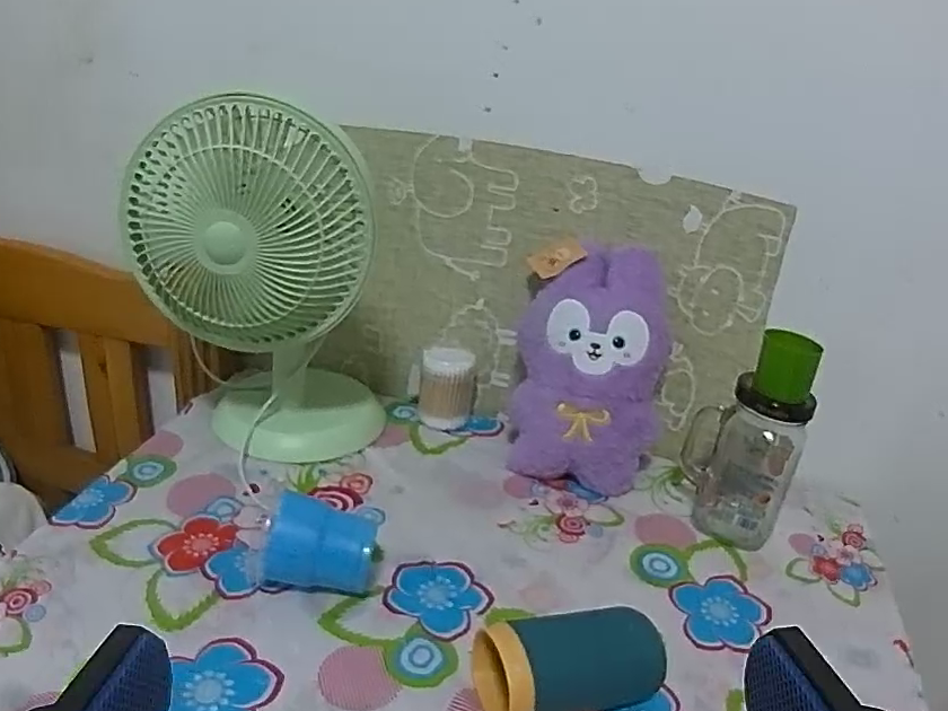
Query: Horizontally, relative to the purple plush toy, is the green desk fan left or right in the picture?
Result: left
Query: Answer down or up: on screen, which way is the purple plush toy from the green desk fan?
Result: down
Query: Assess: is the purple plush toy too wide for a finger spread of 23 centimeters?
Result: nope
